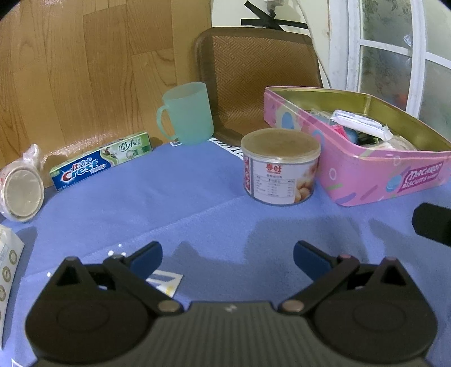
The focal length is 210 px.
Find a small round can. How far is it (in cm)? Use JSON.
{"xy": [281, 158], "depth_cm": 18.1}
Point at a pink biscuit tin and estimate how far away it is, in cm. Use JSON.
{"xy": [356, 175], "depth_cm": 17.8}
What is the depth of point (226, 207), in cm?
21.5
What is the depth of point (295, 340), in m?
0.042
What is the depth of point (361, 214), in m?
0.189
